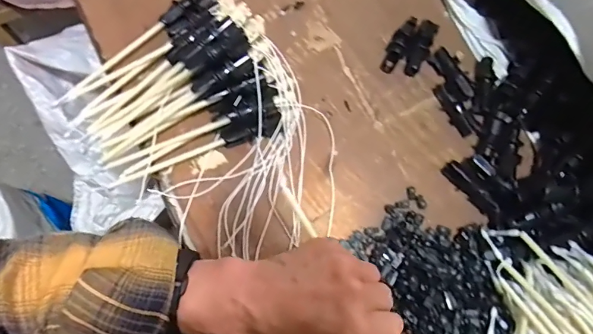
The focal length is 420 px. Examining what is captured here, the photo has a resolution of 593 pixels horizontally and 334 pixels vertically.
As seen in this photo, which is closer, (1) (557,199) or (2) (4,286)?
(2) (4,286)

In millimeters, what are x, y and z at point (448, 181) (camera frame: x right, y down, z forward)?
(167, 16, 454)

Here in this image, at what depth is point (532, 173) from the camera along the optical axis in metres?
0.45

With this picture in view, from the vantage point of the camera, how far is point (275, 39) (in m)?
0.48

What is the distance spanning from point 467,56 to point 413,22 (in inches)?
2.97

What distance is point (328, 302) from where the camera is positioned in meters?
0.26

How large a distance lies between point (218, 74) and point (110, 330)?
0.25m

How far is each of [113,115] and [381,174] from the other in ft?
0.95

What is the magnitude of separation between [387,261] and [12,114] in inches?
44.64

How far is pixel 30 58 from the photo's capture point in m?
0.56

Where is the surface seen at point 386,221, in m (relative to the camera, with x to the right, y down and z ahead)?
(0.095, 0.058, 0.437)

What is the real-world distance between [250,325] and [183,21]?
0.34 meters

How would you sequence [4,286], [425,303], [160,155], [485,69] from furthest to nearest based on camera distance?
[485,69]
[160,155]
[425,303]
[4,286]

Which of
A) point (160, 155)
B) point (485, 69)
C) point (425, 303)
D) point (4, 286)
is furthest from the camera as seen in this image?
point (485, 69)

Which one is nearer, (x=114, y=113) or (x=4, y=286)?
(x=4, y=286)

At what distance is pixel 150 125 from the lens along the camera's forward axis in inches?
16.82

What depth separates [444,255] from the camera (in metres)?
0.42

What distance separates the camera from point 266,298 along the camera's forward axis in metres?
0.27

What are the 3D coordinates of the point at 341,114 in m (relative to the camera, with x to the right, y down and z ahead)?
(0.051, -0.059, 0.470)

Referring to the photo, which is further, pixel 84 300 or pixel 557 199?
pixel 557 199

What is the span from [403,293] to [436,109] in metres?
0.21

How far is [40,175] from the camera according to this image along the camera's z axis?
108.8 centimetres

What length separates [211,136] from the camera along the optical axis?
0.44m
